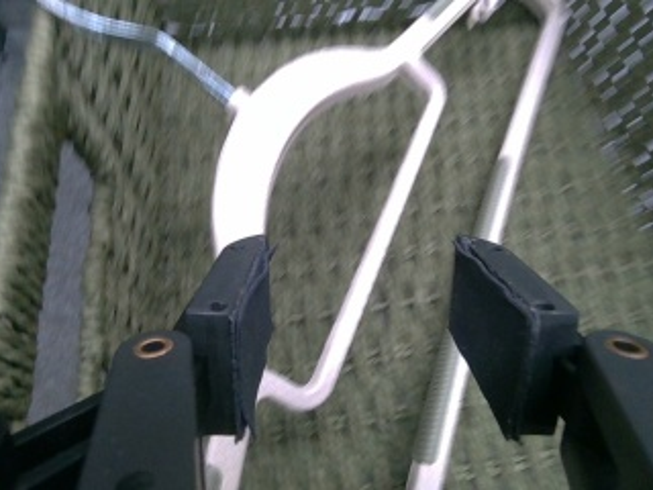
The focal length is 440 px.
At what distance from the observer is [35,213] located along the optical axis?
10.1 centimetres

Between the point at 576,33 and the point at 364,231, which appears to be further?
the point at 576,33

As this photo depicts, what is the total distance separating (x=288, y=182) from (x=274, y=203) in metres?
0.014

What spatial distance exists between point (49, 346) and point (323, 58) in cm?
12.8

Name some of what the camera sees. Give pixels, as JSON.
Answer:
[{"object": "white hanger", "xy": [292, 113]}]

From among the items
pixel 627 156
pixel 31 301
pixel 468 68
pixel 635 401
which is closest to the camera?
pixel 635 401

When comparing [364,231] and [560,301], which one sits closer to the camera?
[560,301]

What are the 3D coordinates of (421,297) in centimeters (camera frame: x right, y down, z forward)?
(4.5, 2.5, 21.0)

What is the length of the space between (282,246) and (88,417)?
15.4 centimetres

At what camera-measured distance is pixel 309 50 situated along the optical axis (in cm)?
26.8

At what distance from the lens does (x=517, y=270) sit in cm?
8.7

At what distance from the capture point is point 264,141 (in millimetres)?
143

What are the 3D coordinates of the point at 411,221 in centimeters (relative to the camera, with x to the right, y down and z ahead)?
(4.3, -1.2, 22.5)

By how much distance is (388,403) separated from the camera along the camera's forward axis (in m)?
0.190

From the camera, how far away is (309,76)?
0.154 m

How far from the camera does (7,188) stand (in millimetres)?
95

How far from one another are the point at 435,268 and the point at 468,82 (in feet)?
0.395

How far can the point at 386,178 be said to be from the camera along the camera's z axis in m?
0.234
